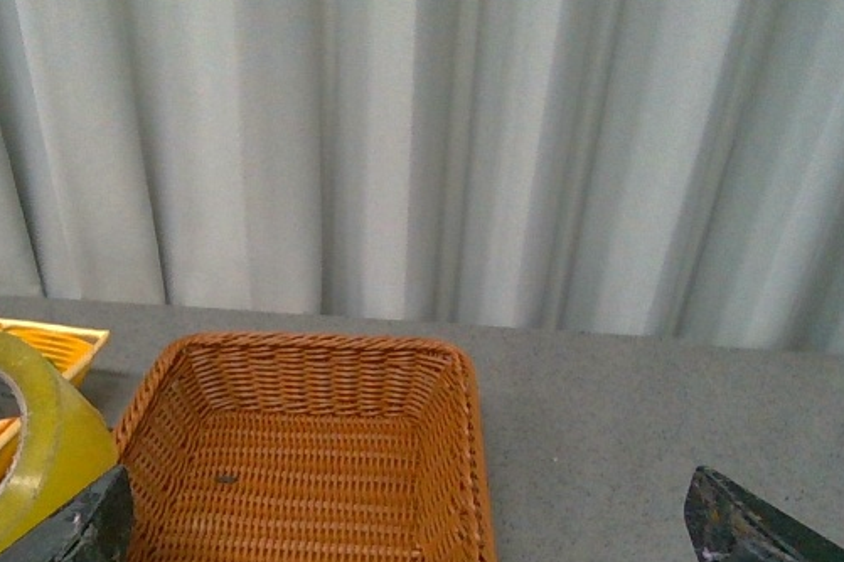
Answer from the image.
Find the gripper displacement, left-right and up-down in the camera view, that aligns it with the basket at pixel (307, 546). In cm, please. 3.0 centimeters left / 26.6 centimeters down
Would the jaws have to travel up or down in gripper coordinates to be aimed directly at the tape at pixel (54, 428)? down
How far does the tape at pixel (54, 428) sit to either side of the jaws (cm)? 11.1 centimeters left
